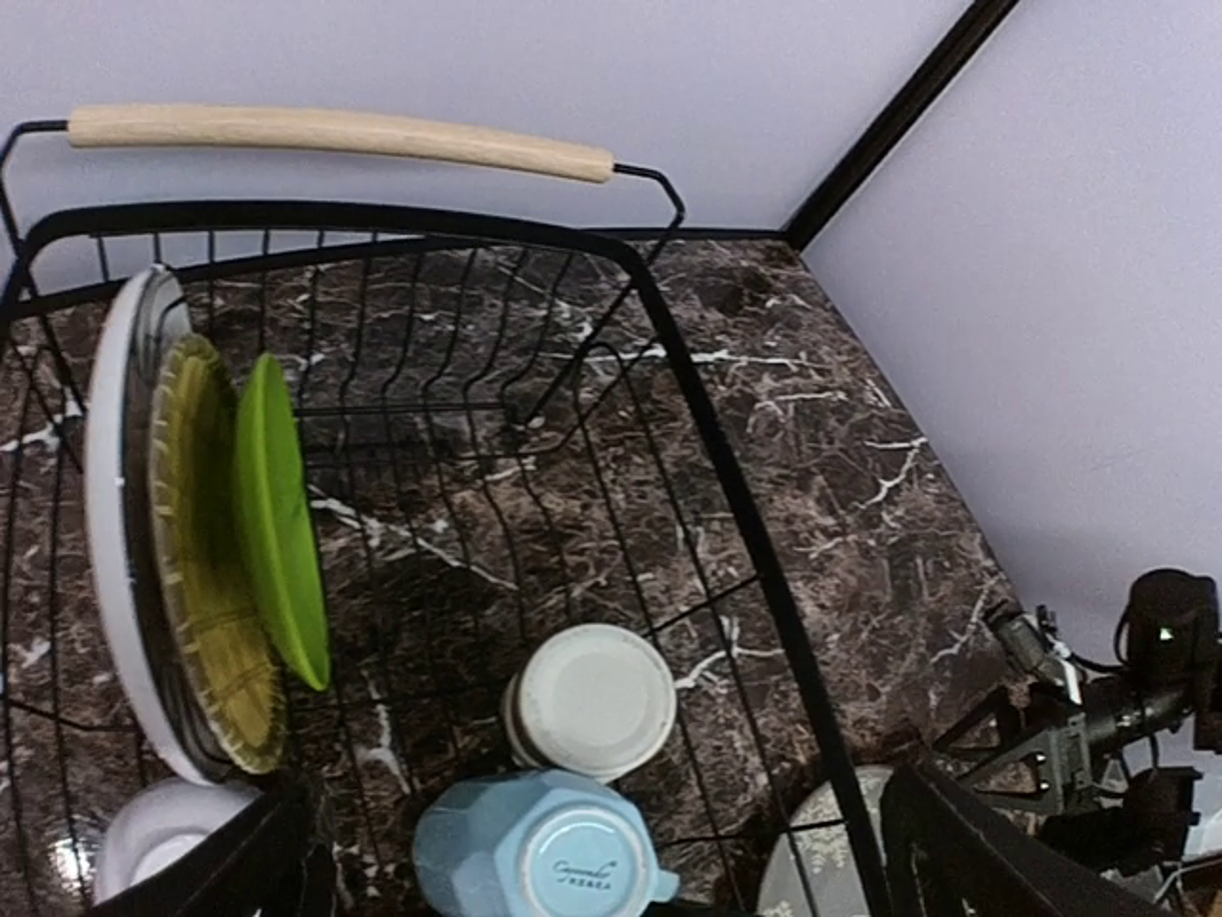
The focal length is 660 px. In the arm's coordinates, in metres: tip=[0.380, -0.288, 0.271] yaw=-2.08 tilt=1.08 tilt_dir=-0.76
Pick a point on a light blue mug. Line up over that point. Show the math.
Light blue mug: at (531, 841)
Spot straight below the gripper: (396, 831)
Error right in the picture ≈ 0.027 m
Error up in the picture ≈ -0.003 m
Picture right, in the arm's axes = (cos(yaw), sin(yaw)) = (cos(-2.08), sin(-2.08)) = (-0.487, -0.873)
Picture up, in the arm's axes = (-sin(yaw), cos(yaw)) = (0.873, -0.487)
Move = error right * picture right + error up * picture up = 0.027 * (-0.487, -0.873) + (-0.003) * (0.873, -0.487) = (-0.016, -0.022) m
Target = tip + move = (0.380, -0.288) + (-0.016, -0.022) = (0.364, -0.310) m
Length of the move = sqrt((-0.016)^2 + (-0.022)^2) = 0.027 m
Lined up before moving (within 0.02 m)? 0.027 >= 0.02, so no
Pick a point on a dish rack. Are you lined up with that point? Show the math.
Dish rack: at (524, 476)
Spot straight below the gripper: (396, 831)
Error right in the picture ≈ 0.057 m
Error up in the picture ≈ 0.226 m
Picture right, in the arm's axes = (cos(yaw), sin(yaw)) = (cos(-2.08), sin(-2.08)) = (-0.487, -0.873)
Picture up, in the arm's axes = (-sin(yaw), cos(yaw)) = (0.873, -0.487)
Move = error right * picture right + error up * picture up = 0.057 * (-0.487, -0.873) + 0.226 * (0.873, -0.487) = (0.170, -0.160) m
Target = tip + move = (0.380, -0.288) + (0.170, -0.160) = (0.550, -0.448) m
Length of the move = sqrt(0.170^2 + (-0.160)^2) = 0.233 m
Lined up (within 0.02 m)? 0.233 >= 0.02, so no
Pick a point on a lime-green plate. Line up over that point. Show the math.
Lime-green plate: at (273, 511)
Spot straight below the gripper: (396, 831)
Error right in the picture ≈ -0.074 m
Error up in the picture ≈ 0.097 m
Picture right, in the arm's axes = (cos(yaw), sin(yaw)) = (cos(-2.08), sin(-2.08)) = (-0.487, -0.873)
Picture up, in the arm's axes = (-sin(yaw), cos(yaw)) = (0.873, -0.487)
Move = error right * picture right + error up * picture up = -0.074 * (-0.487, -0.873) + 0.097 * (0.873, -0.487) = (0.121, 0.017) m
Target = tip + move = (0.380, -0.288) + (0.121, 0.017) = (0.501, -0.271) m
Length of the move = sqrt(0.121^2 + 0.017^2) = 0.122 m
Lined up before moving (within 0.02 m)? 0.122 >= 0.02, so no
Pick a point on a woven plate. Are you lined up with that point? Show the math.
Woven plate: at (231, 667)
Spot straight below the gripper: (396, 831)
Error right in the picture ≈ -0.079 m
Error up in the picture ≈ 0.045 m
Picture right, in the arm's axes = (cos(yaw), sin(yaw)) = (cos(-2.08), sin(-2.08)) = (-0.487, -0.873)
Picture up, in the arm's axes = (-sin(yaw), cos(yaw)) = (0.873, -0.487)
Move = error right * picture right + error up * picture up = -0.079 * (-0.487, -0.873) + 0.045 * (0.873, -0.487) = (0.078, 0.047) m
Target = tip + move = (0.380, -0.288) + (0.078, 0.047) = (0.458, -0.241) m
Length of the move = sqrt(0.078^2 + 0.047^2) = 0.091 m
Lined up (within 0.02 m)? 0.091 >= 0.02, so no
